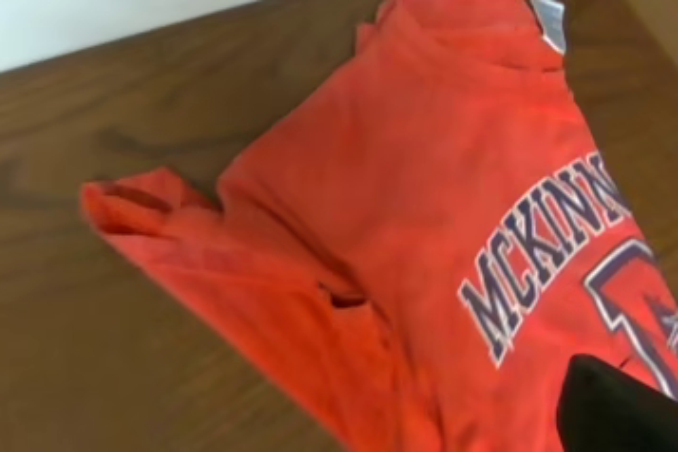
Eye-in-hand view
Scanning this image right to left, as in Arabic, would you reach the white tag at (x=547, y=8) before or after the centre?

Before.

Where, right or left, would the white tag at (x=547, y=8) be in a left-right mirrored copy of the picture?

Left.

